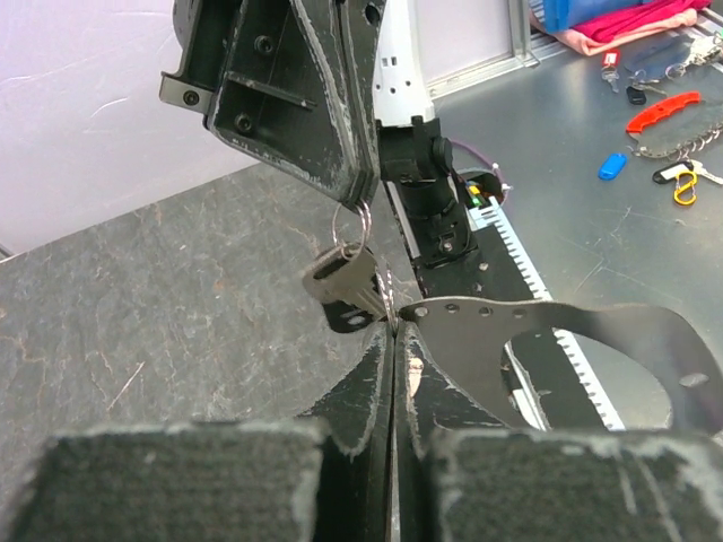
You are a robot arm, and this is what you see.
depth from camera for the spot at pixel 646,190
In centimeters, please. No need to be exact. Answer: 56
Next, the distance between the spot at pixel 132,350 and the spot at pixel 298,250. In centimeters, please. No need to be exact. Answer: 26
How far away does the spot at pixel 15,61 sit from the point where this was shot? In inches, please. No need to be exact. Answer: 29
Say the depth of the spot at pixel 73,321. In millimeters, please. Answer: 751
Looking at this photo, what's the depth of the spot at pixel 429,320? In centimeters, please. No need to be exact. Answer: 14
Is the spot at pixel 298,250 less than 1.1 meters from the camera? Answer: yes
